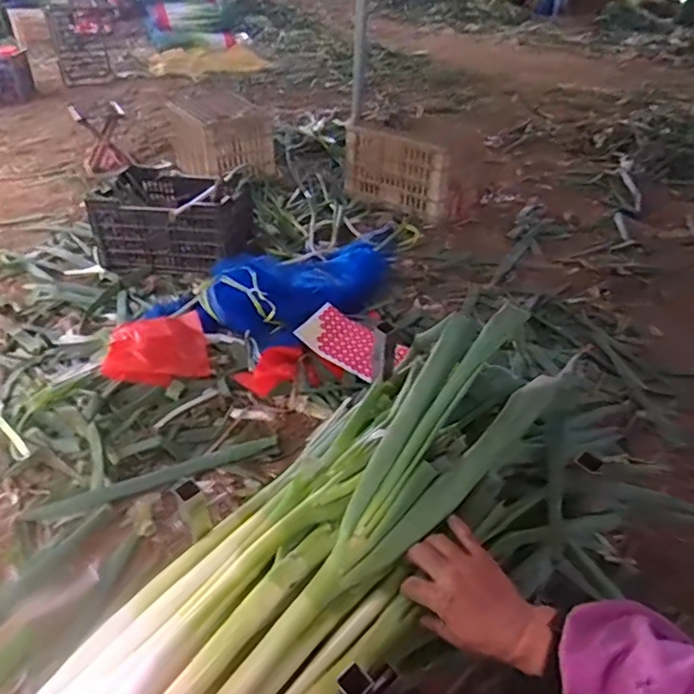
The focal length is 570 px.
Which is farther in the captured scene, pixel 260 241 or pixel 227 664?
pixel 260 241

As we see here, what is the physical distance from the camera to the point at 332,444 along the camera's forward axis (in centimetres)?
69.1

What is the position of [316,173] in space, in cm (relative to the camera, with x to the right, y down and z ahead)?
(-13.9, -79.3, 260.1)

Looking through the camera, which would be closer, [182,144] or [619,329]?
[619,329]

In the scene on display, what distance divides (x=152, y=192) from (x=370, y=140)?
884 mm

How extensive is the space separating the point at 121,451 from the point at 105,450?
31 mm

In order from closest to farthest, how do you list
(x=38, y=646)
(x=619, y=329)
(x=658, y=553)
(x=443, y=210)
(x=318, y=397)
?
(x=38, y=646) → (x=658, y=553) → (x=318, y=397) → (x=619, y=329) → (x=443, y=210)

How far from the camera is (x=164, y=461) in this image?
1256 millimetres

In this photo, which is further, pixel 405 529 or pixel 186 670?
pixel 405 529

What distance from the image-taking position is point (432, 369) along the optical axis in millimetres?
655

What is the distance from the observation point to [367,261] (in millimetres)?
1860

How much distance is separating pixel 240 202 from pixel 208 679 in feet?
5.487

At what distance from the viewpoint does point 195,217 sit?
68.73 inches

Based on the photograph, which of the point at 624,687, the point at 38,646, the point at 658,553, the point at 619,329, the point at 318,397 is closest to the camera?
the point at 624,687

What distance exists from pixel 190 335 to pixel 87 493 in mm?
476

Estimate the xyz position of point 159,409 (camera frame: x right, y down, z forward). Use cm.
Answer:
(-44.2, 14.6, 134.3)

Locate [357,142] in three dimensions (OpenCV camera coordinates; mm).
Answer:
(44, -840, 2340)

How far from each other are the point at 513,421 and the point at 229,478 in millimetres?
725

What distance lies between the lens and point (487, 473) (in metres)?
0.644

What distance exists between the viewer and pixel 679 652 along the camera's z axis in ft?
1.456

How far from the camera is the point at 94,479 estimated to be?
1.193 meters

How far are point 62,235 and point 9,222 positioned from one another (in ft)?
1.033

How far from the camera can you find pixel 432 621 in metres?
0.569
